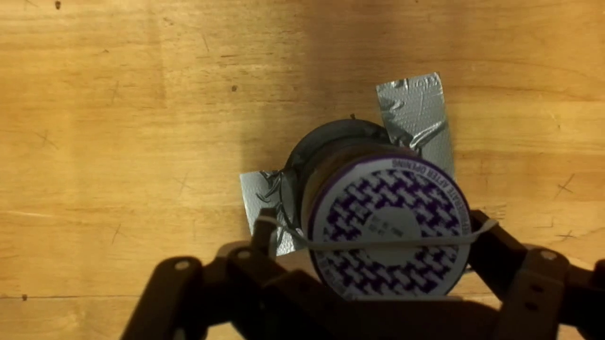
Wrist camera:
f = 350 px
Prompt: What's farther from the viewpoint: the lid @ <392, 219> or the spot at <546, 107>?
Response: the spot at <546, 107>

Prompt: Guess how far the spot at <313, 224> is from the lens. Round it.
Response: 14 centimeters

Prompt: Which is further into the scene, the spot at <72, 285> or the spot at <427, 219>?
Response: the spot at <72, 285>

